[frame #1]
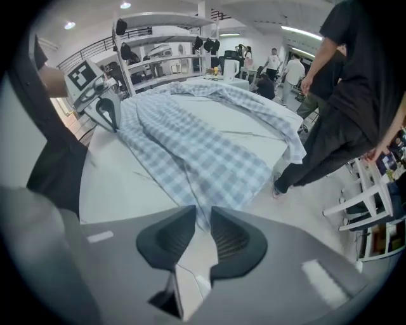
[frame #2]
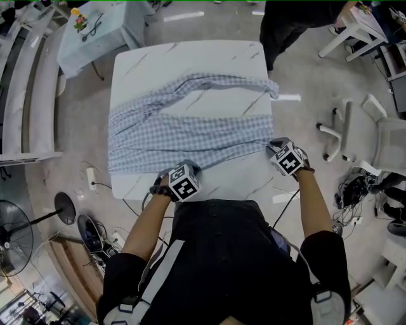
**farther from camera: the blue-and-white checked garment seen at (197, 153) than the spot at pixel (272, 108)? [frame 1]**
No

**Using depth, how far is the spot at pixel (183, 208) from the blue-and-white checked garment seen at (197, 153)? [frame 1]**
9.3cm

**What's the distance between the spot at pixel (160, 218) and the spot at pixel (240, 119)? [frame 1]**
25.4cm

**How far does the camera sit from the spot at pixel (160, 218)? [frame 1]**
6.8cm

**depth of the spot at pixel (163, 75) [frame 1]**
340.3cm

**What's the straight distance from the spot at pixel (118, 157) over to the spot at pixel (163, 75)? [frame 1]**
541.3cm

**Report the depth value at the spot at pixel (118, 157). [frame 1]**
16.2cm

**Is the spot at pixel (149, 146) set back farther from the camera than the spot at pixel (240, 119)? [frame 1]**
No

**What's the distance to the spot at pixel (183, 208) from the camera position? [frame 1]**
9.5cm

